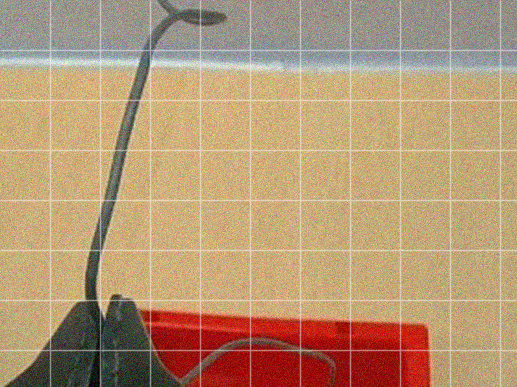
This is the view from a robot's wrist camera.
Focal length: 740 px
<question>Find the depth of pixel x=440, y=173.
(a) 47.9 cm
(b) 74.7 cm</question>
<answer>a</answer>
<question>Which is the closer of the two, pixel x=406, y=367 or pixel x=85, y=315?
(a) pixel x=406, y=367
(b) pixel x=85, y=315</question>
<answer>b</answer>
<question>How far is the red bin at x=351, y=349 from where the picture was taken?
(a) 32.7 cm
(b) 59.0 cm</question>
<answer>a</answer>
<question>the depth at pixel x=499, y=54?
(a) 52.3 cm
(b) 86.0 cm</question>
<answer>a</answer>
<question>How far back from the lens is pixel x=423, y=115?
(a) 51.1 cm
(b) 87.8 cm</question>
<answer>a</answer>
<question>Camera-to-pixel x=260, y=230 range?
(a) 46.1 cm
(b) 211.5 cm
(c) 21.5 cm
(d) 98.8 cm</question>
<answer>a</answer>
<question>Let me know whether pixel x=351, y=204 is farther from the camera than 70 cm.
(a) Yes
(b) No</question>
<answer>b</answer>
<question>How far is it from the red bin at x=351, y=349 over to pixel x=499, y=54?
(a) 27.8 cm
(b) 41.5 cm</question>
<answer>a</answer>
